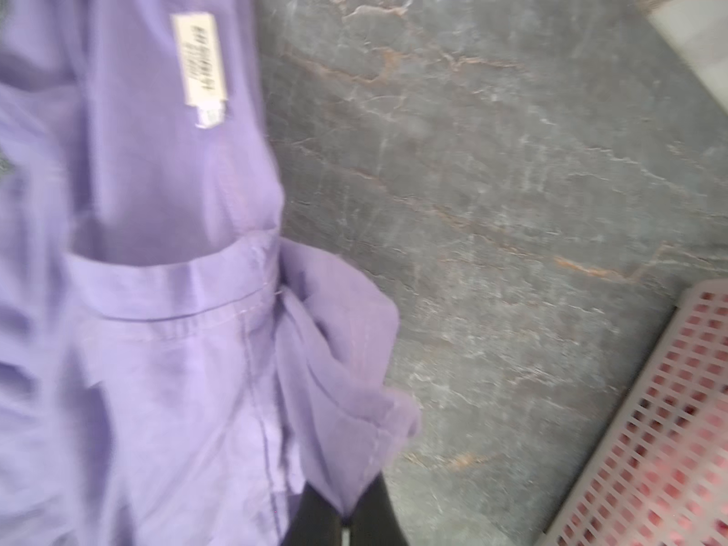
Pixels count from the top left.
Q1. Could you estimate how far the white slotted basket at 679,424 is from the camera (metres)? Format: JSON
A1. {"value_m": 0.238}

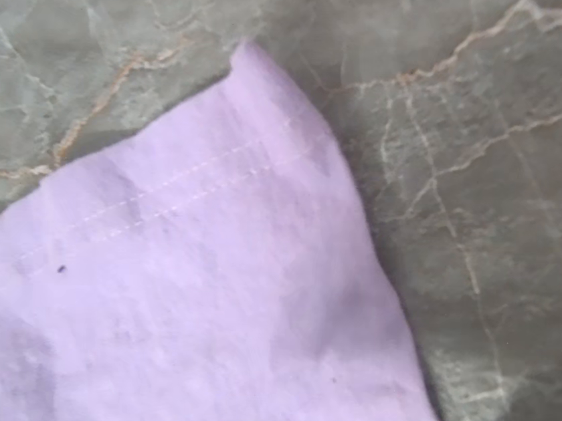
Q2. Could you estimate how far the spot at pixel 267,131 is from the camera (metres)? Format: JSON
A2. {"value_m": 0.104}

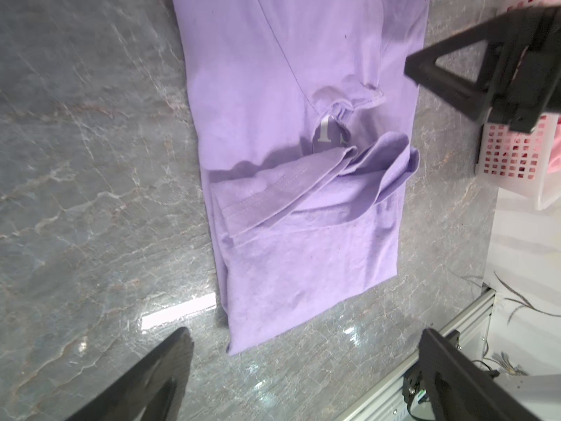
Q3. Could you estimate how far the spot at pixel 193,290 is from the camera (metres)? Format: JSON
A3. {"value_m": 0.220}

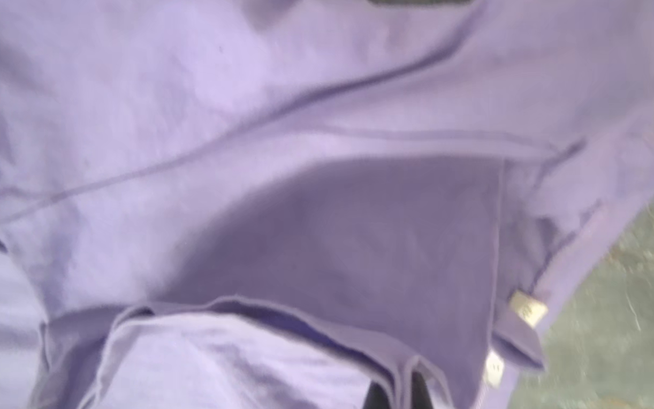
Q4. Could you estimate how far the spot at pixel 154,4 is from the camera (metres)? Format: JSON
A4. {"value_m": 0.121}

